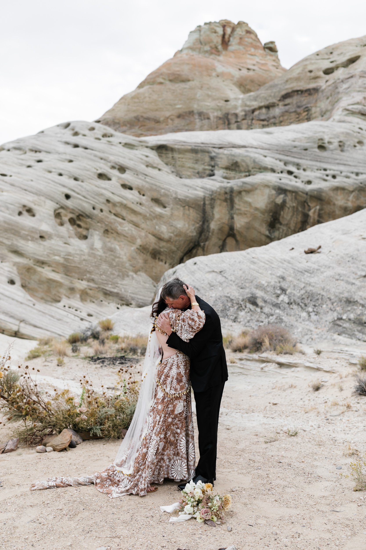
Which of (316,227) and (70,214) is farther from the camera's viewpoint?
(70,214)

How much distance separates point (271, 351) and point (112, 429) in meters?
4.22

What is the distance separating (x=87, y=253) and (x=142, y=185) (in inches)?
146

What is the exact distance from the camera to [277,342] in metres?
8.70

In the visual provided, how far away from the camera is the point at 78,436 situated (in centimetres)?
514

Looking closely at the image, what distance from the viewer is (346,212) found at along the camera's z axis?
1781 centimetres

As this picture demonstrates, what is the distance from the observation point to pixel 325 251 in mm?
10672

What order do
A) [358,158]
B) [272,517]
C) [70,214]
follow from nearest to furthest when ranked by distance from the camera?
[272,517] < [70,214] < [358,158]

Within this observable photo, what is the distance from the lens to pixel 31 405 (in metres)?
5.12

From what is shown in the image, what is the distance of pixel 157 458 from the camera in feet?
12.2

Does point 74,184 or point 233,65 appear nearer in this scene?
point 74,184

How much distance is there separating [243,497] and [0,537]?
1.87 m

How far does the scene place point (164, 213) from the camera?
659 inches

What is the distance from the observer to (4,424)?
4.95m

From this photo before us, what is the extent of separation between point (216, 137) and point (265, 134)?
2.28 metres

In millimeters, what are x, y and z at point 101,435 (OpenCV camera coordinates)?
(-972, 1907, 5156)

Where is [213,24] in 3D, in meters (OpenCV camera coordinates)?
(2.58, -21.00, 36.34)

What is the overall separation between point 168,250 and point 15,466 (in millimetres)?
12978

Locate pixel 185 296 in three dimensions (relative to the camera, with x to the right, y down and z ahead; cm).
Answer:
(2, 18, 368)

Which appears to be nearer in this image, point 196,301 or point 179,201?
point 196,301

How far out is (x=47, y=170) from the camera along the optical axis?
1545 centimetres

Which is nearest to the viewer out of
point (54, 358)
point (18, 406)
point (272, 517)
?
point (272, 517)

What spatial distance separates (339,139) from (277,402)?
1506 cm
